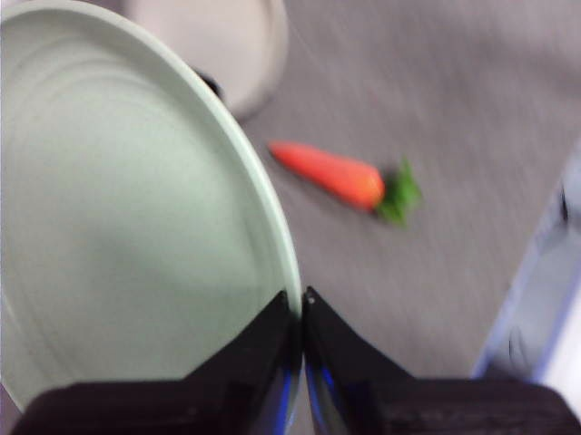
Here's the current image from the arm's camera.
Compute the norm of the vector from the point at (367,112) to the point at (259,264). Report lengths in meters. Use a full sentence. The distance separating the point at (367,112) and the point at (259,264) is roughly 0.426 meters.
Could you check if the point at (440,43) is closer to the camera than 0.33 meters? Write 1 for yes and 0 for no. 0
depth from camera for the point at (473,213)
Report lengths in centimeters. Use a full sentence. The range from the camera to the point at (473,213) is 46.5 centimeters.
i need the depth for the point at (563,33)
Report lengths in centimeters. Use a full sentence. Relative to the camera, the point at (563,33) sits at a depth of 58.6 centimeters.
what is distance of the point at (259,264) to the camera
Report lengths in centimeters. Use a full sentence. The camera sees the point at (259,264) at a depth of 14.4 centimeters.
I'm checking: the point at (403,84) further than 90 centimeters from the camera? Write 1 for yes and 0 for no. 0
